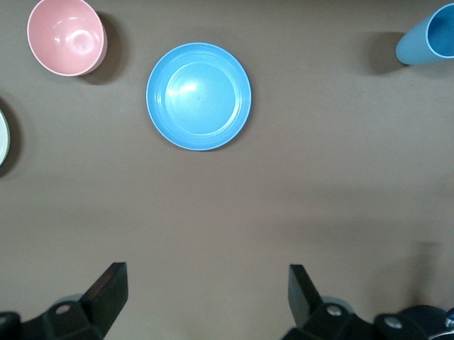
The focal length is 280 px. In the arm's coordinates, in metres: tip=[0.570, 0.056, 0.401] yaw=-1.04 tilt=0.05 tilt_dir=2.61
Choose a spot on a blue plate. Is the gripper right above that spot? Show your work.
Blue plate: pixel (199, 86)
Spot straight below the gripper: (229, 173)
Gap right in the picture ≈ -0.055 m
Gap up in the picture ≈ 0.170 m
Picture right, in the arm's axes = (cos(yaw), sin(yaw)) = (cos(-1.04), sin(-1.04)) = (0.506, -0.862)
Picture up, in the arm's axes = (-sin(yaw), cos(yaw)) = (0.862, 0.506)
Move = gap right * picture right + gap up * picture up = -0.055 * (0.506, -0.862) + 0.170 * (0.862, 0.506) = (0.119, 0.133) m
Target = tip + move = (0.570, 0.056) + (0.119, 0.133) = (0.689, 0.189) m
Length of the move = sqrt(0.119^2 + 0.133^2) = 0.178 m
Lined up (within 0.02 m)? 0.178 >= 0.02, so no
